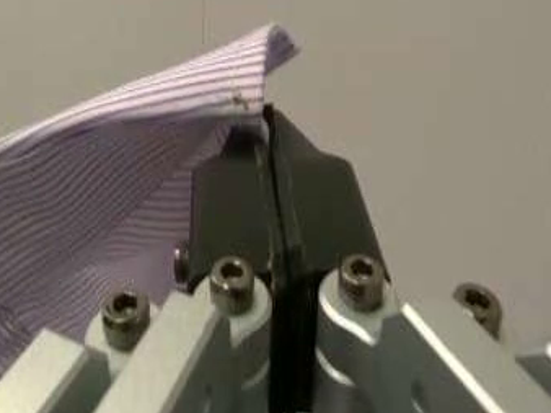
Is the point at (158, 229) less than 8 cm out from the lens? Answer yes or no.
No
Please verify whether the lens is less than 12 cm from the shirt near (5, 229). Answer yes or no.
No
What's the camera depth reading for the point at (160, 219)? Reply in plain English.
The depth is 14.8 cm.
